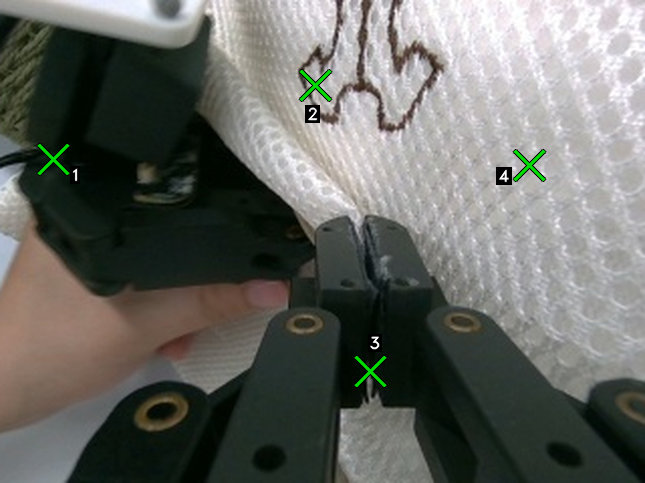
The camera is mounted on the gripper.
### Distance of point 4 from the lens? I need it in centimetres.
Along the camera's viewing axis, point 4 is 9.7 centimetres out.

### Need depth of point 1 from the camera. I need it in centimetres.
From where the picture was taken, point 1 is about 12.1 centimetres away.

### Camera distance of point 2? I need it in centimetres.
Point 2 appears at a camera distance of 14.0 centimetres.

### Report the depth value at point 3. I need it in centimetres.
Point 3 appears at a camera distance of 8.7 centimetres.

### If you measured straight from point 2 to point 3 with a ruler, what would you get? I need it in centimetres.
A string stretched from point 2 to point 3 would measure 9.3 centimetres.

